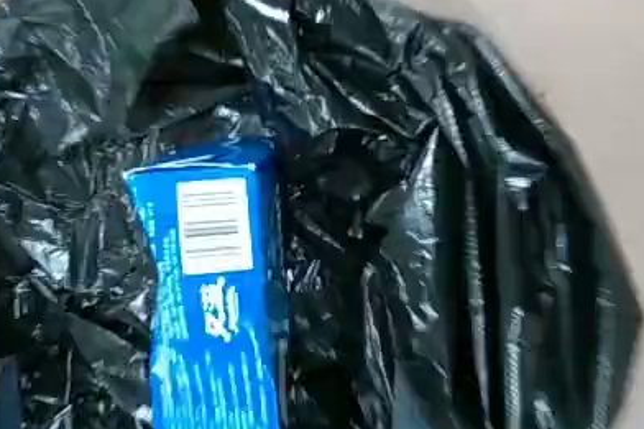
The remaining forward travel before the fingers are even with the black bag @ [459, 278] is 7.9 centimetres.
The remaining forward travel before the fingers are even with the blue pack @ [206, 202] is 8.4 centimetres.
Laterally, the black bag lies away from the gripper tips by 8.6 centimetres right.
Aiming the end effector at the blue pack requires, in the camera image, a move up.
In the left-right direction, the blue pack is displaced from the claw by 0.7 centimetres left.
